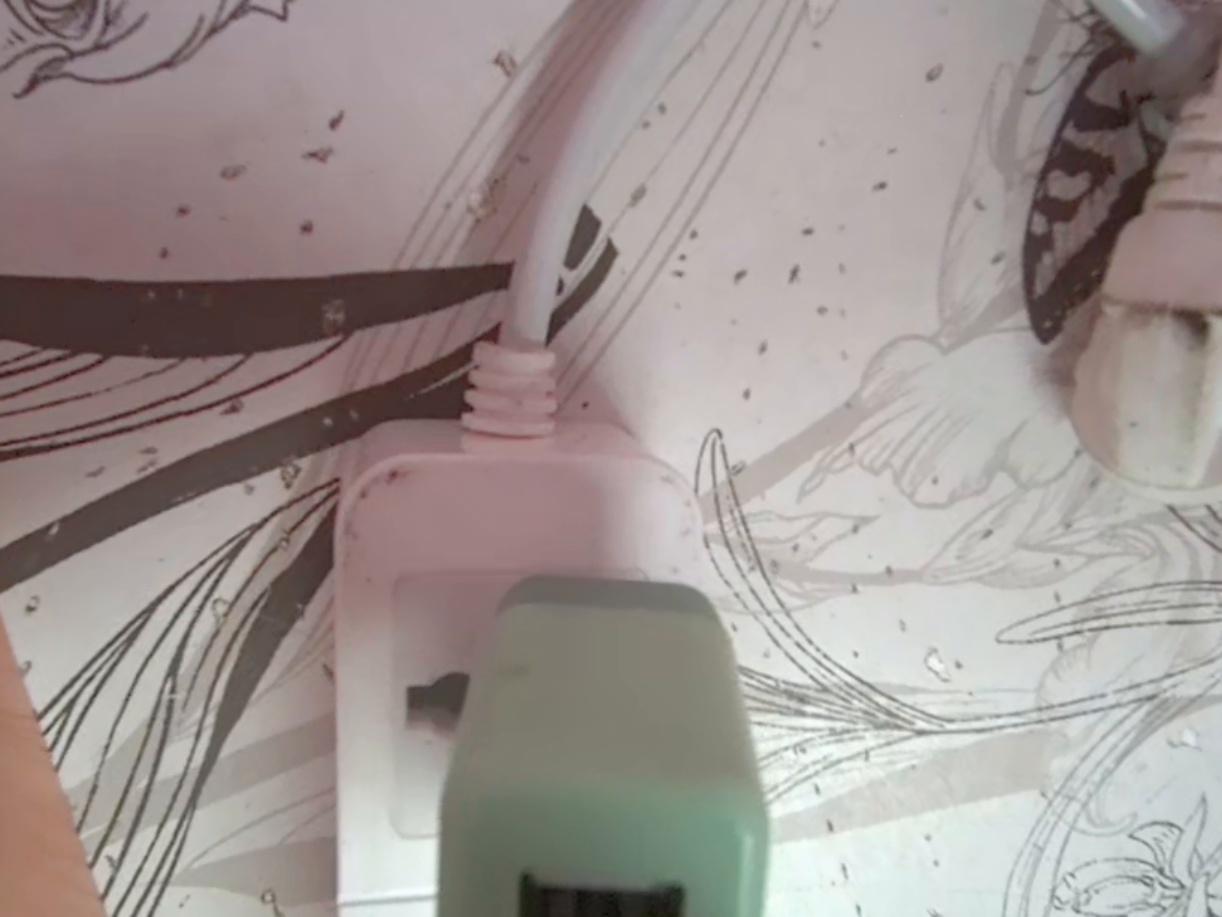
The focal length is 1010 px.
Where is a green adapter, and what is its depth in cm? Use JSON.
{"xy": [602, 807], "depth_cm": 7.4}
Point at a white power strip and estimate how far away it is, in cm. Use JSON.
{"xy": [453, 521], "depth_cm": 12.8}
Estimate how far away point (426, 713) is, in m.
0.131
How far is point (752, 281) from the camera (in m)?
0.163
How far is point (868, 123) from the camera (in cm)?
16.3
